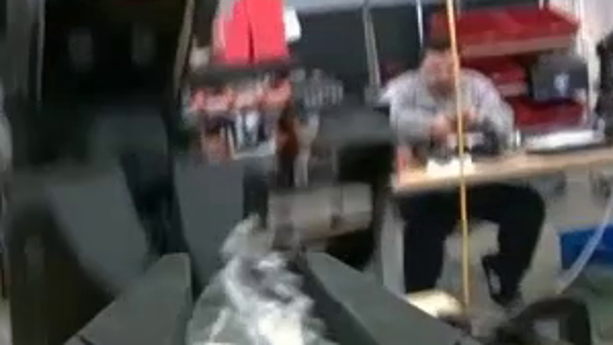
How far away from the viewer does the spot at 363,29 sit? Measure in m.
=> 4.86
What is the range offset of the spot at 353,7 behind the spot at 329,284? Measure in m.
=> 4.75
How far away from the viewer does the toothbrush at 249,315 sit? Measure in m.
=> 0.09
